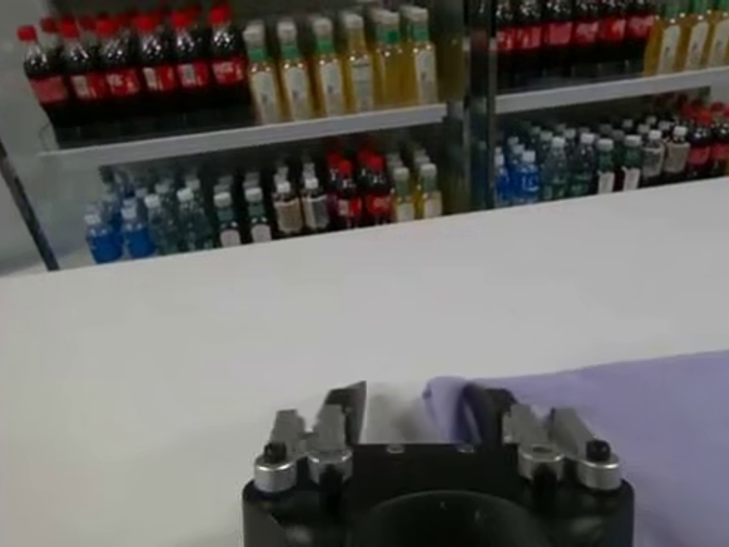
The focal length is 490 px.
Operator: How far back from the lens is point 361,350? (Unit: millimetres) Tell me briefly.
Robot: It's about 277 mm away.
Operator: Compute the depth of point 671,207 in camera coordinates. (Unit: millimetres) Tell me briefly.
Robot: 384 mm, roughly.
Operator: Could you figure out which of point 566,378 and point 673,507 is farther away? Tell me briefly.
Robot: That's point 566,378.
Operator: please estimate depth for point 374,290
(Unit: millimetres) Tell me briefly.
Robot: I'd estimate 326 mm.
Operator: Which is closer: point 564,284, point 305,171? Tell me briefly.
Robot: Point 564,284 sits closer.
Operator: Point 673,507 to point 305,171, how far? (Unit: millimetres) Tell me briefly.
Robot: Roughly 1213 mm in a straight line.
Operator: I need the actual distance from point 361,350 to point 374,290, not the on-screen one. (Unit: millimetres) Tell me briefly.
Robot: It's about 59 mm.
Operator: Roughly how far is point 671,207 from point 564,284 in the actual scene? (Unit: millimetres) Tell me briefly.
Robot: Somewhere around 154 mm.
